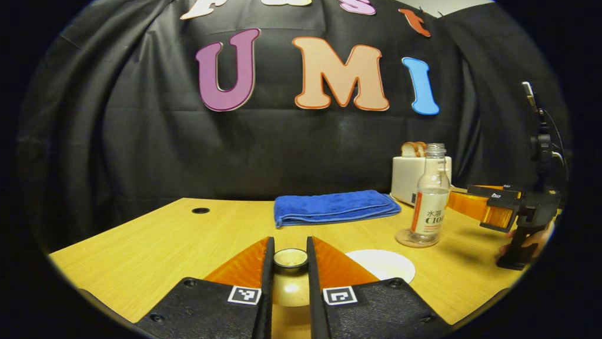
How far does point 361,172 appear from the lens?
62.2 centimetres

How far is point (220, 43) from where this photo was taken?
18.55 inches

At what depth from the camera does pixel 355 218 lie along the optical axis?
428mm

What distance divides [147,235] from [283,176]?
0.46 m

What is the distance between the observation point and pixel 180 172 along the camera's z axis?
1.913ft

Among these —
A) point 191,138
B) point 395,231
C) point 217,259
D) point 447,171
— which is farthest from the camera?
point 191,138

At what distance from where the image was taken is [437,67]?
0.55 metres

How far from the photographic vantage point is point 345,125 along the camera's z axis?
59.5 cm

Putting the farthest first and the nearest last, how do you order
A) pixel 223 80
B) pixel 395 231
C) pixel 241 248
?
pixel 223 80 > pixel 395 231 > pixel 241 248

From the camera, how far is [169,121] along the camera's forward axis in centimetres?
53.7

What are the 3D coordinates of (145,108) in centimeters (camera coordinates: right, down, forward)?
(-55.6, -23.6, 46.9)

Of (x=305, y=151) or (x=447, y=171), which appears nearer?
(x=447, y=171)

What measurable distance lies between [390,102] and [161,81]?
2.828ft

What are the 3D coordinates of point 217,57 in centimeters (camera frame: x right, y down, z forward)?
(-28.9, -44.0, 50.3)

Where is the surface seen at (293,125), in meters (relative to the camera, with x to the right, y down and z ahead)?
(-0.025, -0.161, 0.593)

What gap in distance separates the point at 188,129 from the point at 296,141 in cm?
38.8

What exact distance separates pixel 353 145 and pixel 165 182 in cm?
68.6

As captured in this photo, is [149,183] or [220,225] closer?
[220,225]

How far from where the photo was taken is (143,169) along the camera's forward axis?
1.608ft

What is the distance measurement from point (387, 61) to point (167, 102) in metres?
0.85

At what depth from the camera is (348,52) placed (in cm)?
54.9

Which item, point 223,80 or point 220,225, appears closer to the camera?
point 220,225

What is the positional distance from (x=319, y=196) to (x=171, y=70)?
2.511 ft
